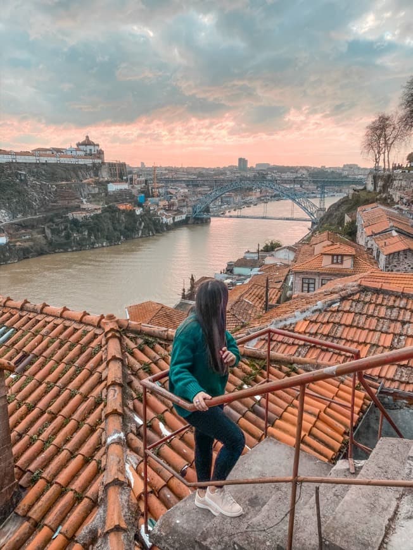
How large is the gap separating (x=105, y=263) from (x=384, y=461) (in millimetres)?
44263

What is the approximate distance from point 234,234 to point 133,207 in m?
22.7

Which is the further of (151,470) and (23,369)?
(23,369)

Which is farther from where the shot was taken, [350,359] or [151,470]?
[350,359]

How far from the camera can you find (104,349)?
396 cm

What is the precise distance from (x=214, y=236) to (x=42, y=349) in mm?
57626

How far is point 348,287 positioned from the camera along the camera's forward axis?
6.58 meters

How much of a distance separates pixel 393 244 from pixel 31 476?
18426 millimetres

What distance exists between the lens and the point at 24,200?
64625 millimetres

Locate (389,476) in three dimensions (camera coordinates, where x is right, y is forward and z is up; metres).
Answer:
(0.95, 1.97, -1.05)

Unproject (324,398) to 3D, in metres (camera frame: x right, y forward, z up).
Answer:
(0.90, 2.91, -0.95)

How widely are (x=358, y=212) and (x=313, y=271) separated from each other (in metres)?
18.9

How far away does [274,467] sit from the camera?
246cm

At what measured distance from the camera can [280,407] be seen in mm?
3572

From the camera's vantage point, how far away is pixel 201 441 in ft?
7.09

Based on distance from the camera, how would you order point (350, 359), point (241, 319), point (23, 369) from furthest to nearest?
point (241, 319)
point (350, 359)
point (23, 369)

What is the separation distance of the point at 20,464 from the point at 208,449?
64.8 inches

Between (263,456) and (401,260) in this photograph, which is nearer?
(263,456)

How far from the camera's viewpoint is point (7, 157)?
75.1m

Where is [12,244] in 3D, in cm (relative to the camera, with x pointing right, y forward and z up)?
(-2528, 4956, 393)

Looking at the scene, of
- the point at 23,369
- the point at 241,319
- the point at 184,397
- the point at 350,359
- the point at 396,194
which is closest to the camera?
the point at 184,397

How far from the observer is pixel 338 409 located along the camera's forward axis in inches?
148

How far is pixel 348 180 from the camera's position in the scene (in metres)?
79.9
